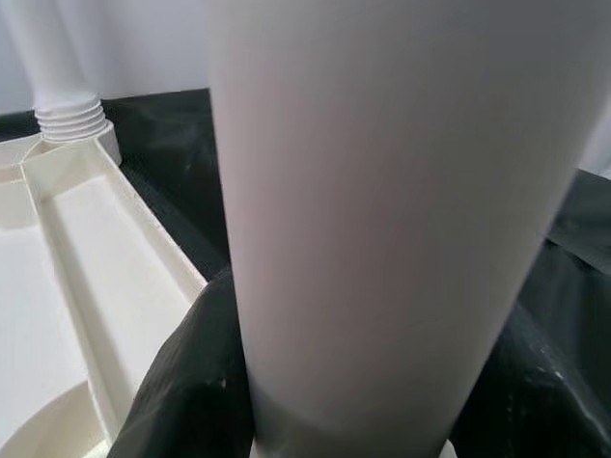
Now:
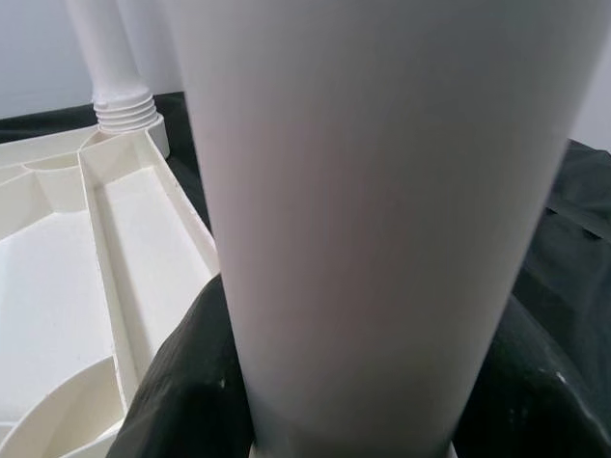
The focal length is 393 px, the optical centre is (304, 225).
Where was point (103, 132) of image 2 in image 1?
[48, 141]
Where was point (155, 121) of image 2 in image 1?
[105, 128]
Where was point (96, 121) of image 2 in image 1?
[38, 130]
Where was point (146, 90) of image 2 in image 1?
[93, 95]
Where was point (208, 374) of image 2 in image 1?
on the gripper
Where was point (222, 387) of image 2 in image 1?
on the gripper
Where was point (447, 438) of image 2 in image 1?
on the gripper
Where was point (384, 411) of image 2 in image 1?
out of view
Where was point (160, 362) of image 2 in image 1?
on the gripper
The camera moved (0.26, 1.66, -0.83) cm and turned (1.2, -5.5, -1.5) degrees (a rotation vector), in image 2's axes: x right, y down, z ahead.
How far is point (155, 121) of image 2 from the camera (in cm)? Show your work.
Same point in image 1: (105, 128)
Lens distortion: small
Without the rotation = (105, 128) rotated by (-1.2, 5.5, 1.5) degrees = (153, 136)
Disparity in y = 136 - 121 = 15 px
Pixels from centre = 136 - 225 = -89 px
Depth = (focal length · move down - pixels from centre · move ahead) / disparity = (393 · 1.66 - (-89) · (-0.83)) / 15 = (652.38 - 73.87) / 15 = 578.51 / 15 = 38.6 cm
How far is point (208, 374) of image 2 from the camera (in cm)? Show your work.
Same point in image 1: it moves with the camera, so can't triangulate
Depth ≈ 5.6 cm
